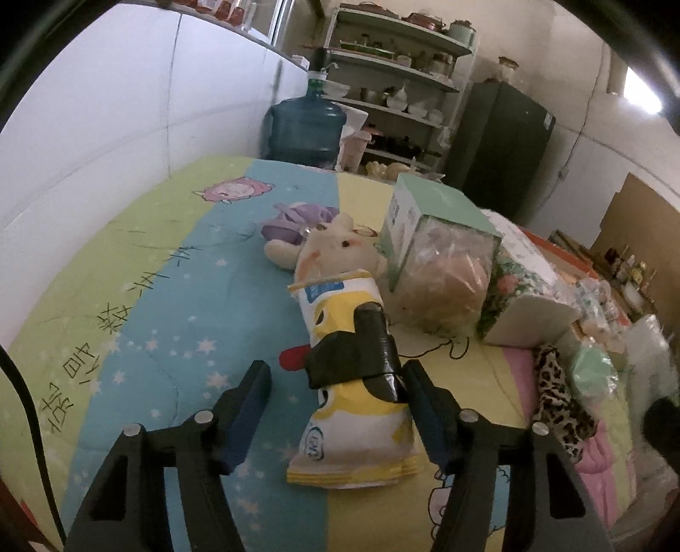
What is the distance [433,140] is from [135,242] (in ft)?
6.803

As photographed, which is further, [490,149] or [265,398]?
[490,149]

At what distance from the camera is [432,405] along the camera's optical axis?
7.9cm

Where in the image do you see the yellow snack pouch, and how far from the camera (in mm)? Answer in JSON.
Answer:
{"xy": [352, 382], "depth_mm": 98}

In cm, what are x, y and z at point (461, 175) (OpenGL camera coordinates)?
(91.6, 89.4, -162.0)

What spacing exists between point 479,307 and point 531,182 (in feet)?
7.005

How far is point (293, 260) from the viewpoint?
0.170m

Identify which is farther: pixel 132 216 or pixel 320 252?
pixel 132 216

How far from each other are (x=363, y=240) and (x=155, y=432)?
15.2 centimetres

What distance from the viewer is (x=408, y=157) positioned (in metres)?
1.718

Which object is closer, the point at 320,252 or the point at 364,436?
the point at 364,436

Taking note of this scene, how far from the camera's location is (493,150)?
4.517ft

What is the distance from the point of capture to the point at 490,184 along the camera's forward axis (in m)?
1.549

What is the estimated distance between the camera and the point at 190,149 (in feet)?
1.109

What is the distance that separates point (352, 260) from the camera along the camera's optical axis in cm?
15.1

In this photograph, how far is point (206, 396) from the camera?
0.350 ft

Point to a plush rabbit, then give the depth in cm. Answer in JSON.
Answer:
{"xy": [335, 251], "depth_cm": 15.3}

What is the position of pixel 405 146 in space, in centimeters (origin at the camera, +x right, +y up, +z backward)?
(50.3, 111.6, -166.4)

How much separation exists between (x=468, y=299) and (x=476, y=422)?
80mm
